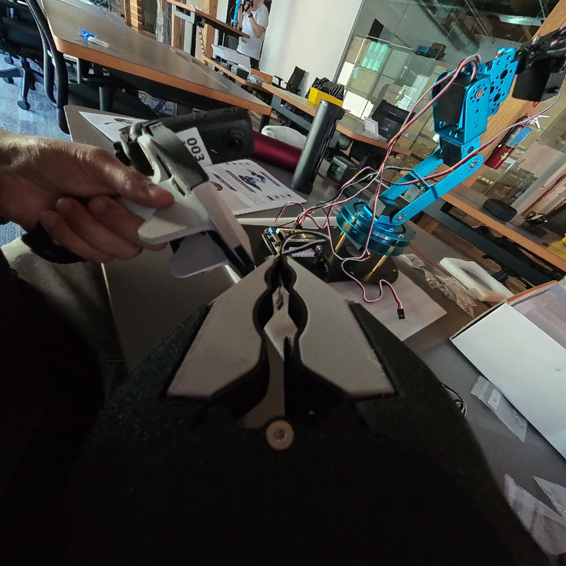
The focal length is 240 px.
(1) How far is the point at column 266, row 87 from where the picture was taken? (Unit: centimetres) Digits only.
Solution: 204.4
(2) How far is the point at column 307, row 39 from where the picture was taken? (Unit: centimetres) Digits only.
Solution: 490.4
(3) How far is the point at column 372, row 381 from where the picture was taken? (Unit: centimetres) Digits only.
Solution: 6.7
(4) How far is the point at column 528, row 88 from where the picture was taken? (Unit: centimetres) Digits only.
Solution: 27.3
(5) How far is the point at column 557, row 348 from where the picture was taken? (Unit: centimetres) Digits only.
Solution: 25.1
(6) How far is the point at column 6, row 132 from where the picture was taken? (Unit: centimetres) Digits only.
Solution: 17.2
